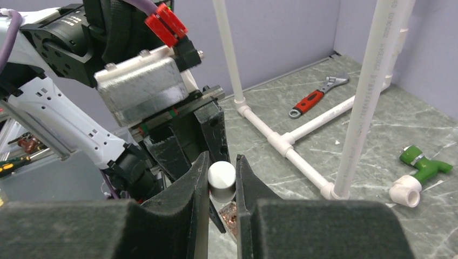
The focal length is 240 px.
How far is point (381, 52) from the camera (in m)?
0.229
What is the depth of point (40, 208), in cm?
3.4
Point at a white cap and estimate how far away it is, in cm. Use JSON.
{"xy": [221, 170], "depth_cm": 12.3}
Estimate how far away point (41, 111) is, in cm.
40.2
